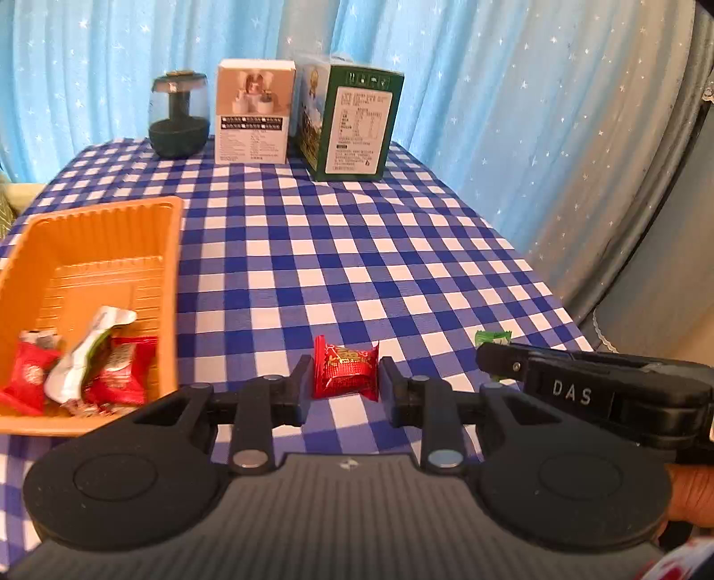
1. Tell me whether the point at (466,341) is closer to the camera than the point at (126,44).
(a) Yes
(b) No
a
2. The point at (458,31) is how far from the camera?
(a) 51 in
(b) 26 in
(c) 13 in
b
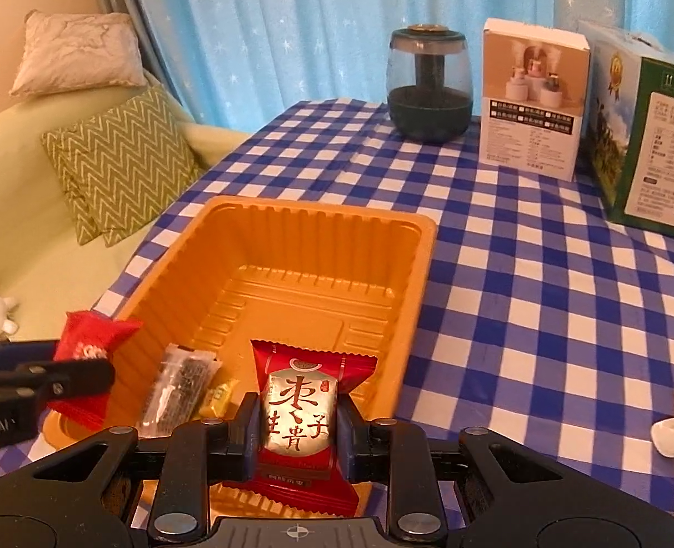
3. Tell me whether the point at (97,266) is closer to the camera than the point at (298,497).
(a) Yes
(b) No
b
4. The point at (304,103) is how far from the camera?
(a) 84 in
(b) 50 in
(c) 30 in
c
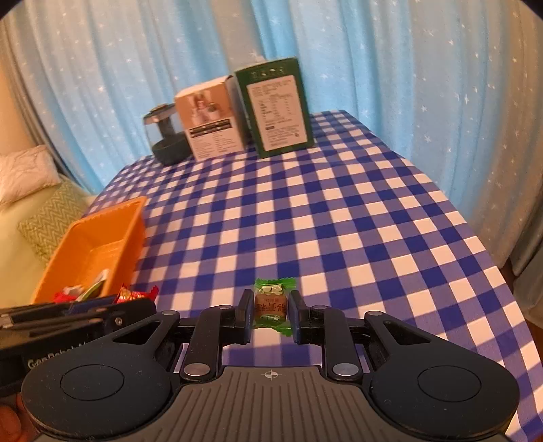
5. Tell me whether the point at (125,311) is closer to the camera than the point at (289,36).
(a) Yes
(b) No
a
6. The point at (390,90) is how far from the camera?
(a) 26 in
(b) 14 in
a
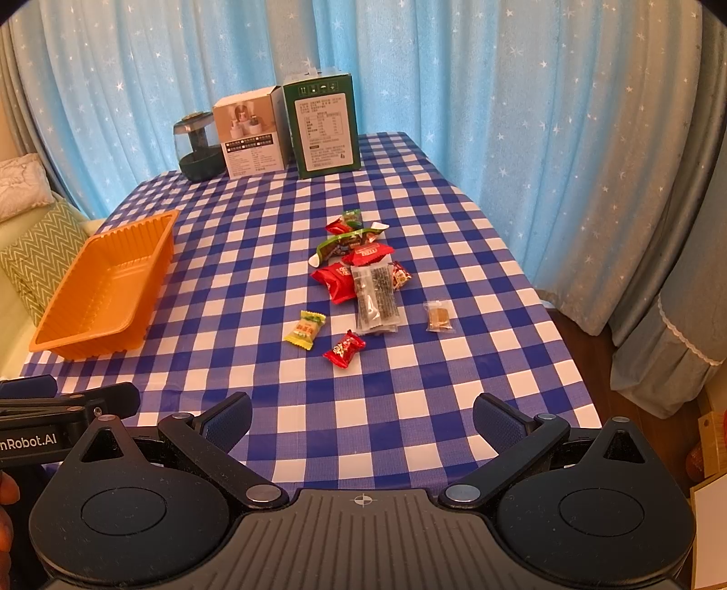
7. Tell me whether the point at (568,191) is closer to the camera than the point at (130,171).
(a) Yes
(b) No
a
8. The point at (308,359) is how far from the camera?
(a) 14 in
(b) 7 in
a
